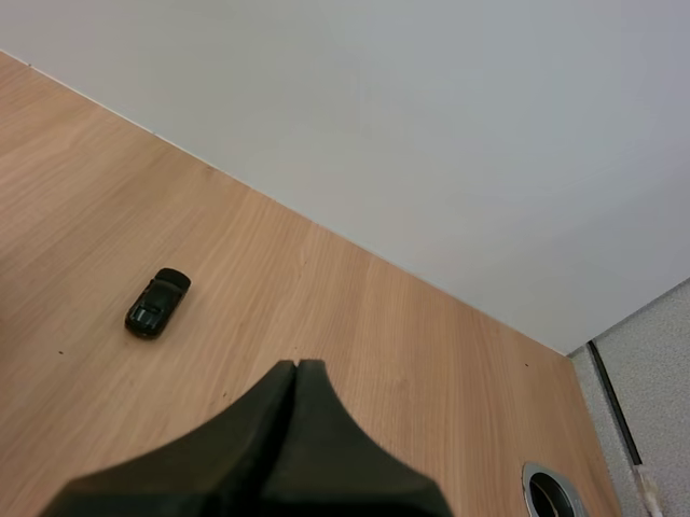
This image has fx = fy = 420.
From the viewpoint of this photo, the spot at 331,145 is 0.45 m away.
The spot at 506,140 has a depth from the camera of 0.42 m.
Going straight from the spot at 504,361 to the spot at 18,452 covers 0.47 m.
The depth of the spot at 69,436 is 0.25 m.
Looking through the camera, the spot at 150,37 is about 0.40 m away.
